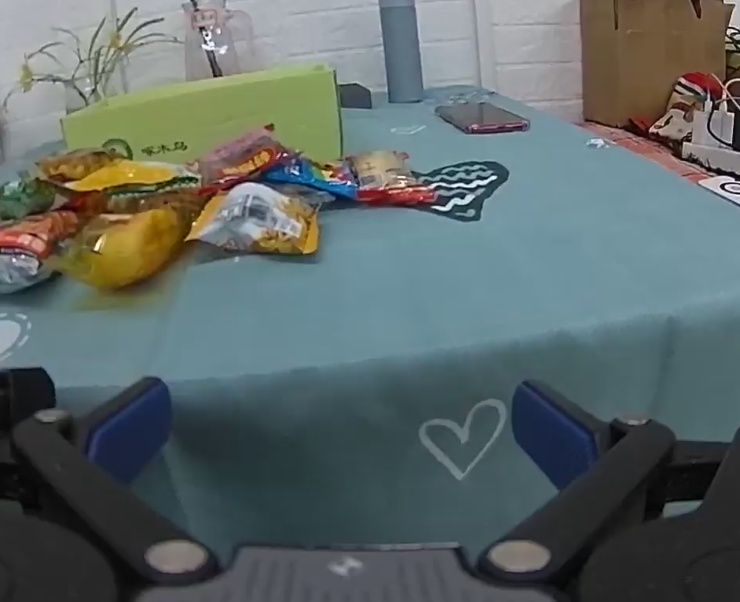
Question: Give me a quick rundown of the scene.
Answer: A gripper faces a table covered with a cloth with heart designs. A pile of packaged snacks sits on the left in front of a long box, with a phone and a tall cylindrical object further back. Behind the table are a white brick-patterned wall, a plant in a vase and a brown carton on the right.

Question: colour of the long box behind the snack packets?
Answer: Light green

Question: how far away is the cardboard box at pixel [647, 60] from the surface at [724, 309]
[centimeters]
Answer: ~80.7 centimetres

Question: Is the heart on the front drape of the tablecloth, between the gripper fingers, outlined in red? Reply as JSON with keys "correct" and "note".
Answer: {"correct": false, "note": "The heart is outlined in white, not red."}

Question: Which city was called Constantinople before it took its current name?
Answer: Istanbul was formerly called Constantinople.

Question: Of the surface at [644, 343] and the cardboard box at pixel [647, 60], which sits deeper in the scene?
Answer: The cardboard box at pixel [647, 60]

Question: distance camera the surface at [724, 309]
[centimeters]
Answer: ~26.6 centimetres

